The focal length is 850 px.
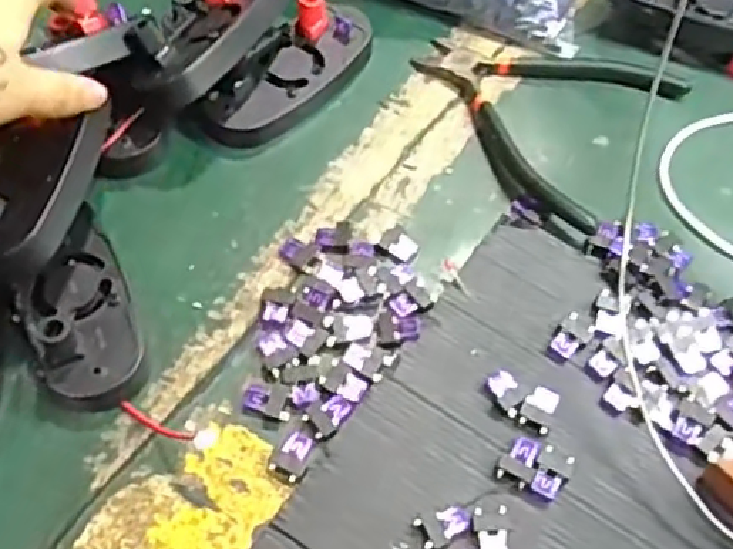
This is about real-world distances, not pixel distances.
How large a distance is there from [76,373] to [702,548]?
10.96 inches

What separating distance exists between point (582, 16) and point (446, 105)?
0.112 m

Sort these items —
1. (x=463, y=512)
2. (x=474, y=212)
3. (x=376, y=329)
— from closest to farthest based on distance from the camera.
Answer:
(x=463, y=512), (x=376, y=329), (x=474, y=212)

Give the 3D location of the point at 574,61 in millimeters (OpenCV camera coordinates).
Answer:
(121, -124, 492)

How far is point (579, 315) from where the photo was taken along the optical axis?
1.325 feet

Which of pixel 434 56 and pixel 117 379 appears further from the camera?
pixel 434 56

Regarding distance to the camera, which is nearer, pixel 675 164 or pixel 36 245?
pixel 36 245

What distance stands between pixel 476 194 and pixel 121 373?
0.659 feet

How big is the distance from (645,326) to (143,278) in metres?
0.243

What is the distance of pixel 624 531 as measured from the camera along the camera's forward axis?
35.7 cm

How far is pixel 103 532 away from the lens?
1.155 feet

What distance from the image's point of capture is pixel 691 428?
1.227 ft

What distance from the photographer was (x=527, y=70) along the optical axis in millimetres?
492

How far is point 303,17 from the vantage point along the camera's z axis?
0.478 meters

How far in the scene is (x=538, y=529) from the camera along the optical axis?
35.5 cm

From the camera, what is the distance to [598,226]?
16.55 inches

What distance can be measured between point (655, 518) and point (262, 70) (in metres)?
0.309

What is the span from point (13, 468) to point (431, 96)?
291 mm

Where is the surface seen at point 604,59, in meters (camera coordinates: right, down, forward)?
(0.140, -0.127, 0.496)

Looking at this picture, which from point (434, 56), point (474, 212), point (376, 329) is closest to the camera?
point (376, 329)

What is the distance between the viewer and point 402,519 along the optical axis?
355 mm

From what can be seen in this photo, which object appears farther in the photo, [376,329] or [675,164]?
[675,164]

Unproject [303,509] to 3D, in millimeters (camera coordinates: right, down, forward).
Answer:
(-26, 99, 357)
